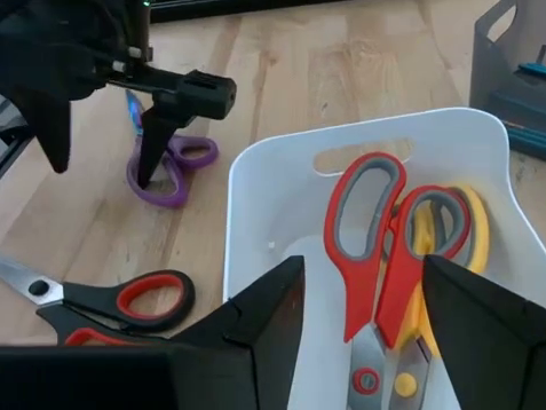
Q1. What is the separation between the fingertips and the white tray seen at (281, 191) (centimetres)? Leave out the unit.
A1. 11.2

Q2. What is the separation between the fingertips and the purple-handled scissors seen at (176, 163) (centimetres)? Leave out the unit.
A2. 24.6

